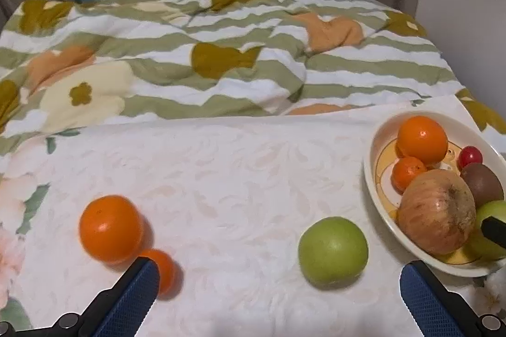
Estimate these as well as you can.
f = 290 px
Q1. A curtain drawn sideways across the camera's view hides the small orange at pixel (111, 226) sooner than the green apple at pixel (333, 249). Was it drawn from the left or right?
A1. left

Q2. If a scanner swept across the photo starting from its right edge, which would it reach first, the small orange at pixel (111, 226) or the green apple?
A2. the green apple

